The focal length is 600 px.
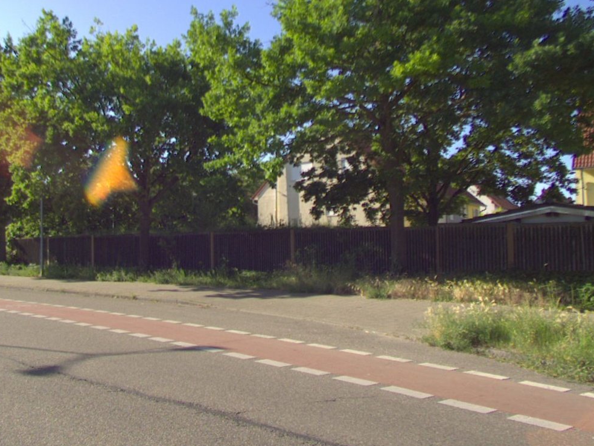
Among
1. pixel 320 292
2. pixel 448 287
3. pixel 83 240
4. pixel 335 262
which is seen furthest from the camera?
pixel 83 240

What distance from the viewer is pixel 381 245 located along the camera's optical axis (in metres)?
21.5

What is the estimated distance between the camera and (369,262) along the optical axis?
21096 mm

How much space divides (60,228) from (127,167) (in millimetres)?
13077

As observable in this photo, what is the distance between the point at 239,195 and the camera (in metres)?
22.7

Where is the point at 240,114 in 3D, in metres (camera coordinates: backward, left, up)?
(-20.02, 1.90, 3.49)

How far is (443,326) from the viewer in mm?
11049

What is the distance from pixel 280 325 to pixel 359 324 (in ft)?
5.41

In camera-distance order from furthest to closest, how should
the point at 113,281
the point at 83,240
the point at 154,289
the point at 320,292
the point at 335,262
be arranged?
the point at 83,240 → the point at 113,281 → the point at 335,262 → the point at 154,289 → the point at 320,292

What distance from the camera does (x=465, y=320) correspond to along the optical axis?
10447 mm

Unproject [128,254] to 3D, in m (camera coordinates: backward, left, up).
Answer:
(-28.18, 8.12, -1.48)

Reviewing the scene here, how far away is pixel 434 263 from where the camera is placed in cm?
2061

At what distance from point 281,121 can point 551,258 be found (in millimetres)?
8544

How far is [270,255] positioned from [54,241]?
14297 millimetres

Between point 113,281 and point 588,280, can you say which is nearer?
point 588,280

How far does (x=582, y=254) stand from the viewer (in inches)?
699

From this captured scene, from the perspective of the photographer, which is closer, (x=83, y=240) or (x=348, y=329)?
(x=348, y=329)

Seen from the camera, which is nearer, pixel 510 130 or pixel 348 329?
pixel 348 329

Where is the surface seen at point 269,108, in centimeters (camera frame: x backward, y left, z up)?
(-1621, 76, 296)

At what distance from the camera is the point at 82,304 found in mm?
16478

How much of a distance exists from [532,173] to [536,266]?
16.6 ft

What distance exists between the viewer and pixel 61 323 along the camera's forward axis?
11805 millimetres

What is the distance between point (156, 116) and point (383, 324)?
43.3ft
